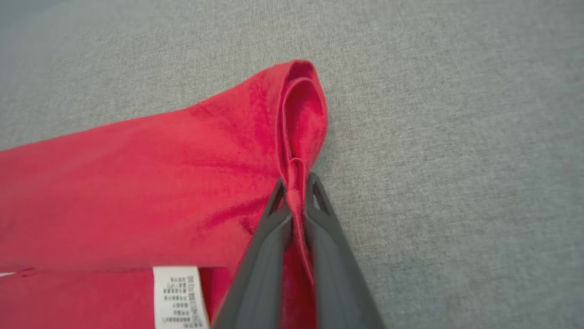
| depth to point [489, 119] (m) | 0.116 |
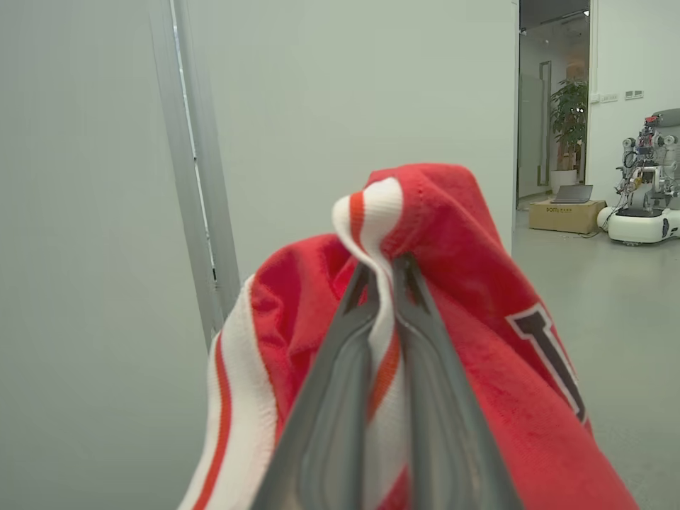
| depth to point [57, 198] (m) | 0.443 |
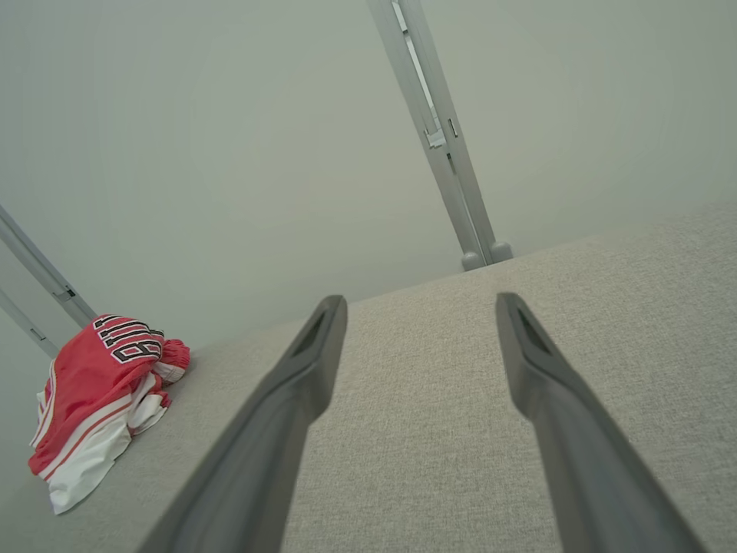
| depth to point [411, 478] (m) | 0.239 |
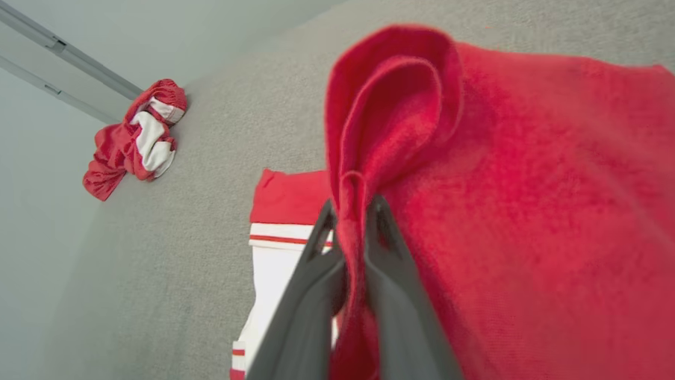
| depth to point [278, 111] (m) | 0.367 |
